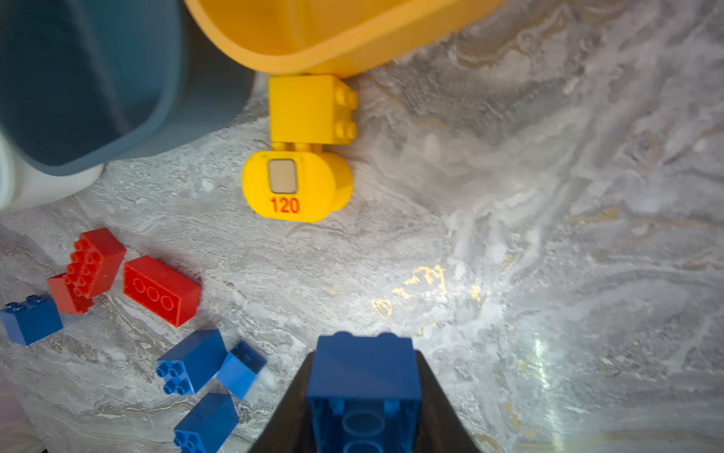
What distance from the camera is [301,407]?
7.0cm

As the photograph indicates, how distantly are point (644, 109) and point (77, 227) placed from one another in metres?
0.464

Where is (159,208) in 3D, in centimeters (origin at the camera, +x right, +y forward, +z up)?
(-18.4, 22.8, 1.0)

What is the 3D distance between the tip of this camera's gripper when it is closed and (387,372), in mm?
22

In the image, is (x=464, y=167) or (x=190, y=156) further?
(x=190, y=156)

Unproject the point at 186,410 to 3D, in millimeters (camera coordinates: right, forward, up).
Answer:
(-202, 289, -203)

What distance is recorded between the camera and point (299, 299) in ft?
0.680

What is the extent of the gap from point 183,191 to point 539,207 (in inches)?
10.34

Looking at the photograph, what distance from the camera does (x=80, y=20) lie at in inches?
7.67

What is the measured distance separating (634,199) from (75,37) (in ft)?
1.263

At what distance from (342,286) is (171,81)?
15.0 centimetres

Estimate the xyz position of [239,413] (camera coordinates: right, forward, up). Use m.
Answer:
(-0.130, 0.264, -0.188)

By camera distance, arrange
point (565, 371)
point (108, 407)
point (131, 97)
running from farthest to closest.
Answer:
point (108, 407)
point (131, 97)
point (565, 371)

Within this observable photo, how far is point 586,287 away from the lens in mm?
148

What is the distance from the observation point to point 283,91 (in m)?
0.138

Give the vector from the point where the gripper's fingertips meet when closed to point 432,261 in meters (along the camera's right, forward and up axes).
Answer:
(0.047, 0.075, 0.025)

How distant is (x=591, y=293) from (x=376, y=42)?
172 millimetres

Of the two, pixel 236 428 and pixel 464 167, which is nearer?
pixel 464 167

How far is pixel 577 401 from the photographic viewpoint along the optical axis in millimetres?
164

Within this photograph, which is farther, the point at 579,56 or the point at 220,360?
the point at 220,360

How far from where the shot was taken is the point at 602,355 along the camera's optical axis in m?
0.154

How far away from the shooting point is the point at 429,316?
179 mm

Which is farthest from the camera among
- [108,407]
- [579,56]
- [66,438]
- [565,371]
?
[66,438]

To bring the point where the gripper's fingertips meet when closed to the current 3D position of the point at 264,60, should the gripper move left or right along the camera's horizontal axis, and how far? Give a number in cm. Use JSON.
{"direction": "left", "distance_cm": 3.8}

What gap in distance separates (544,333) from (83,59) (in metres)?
0.379

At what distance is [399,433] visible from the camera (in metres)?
0.076

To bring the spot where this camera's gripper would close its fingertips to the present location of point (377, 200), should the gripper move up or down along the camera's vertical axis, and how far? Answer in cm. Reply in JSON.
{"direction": "up", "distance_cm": 6.3}
